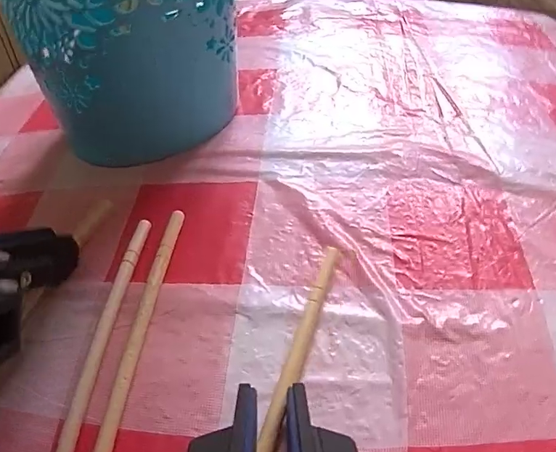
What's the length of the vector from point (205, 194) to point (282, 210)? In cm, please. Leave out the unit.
3.6

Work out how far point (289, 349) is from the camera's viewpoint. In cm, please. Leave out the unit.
13.8

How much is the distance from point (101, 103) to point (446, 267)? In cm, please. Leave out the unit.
16.0

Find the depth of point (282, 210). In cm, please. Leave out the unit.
18.4

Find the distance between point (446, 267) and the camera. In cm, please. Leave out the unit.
15.7

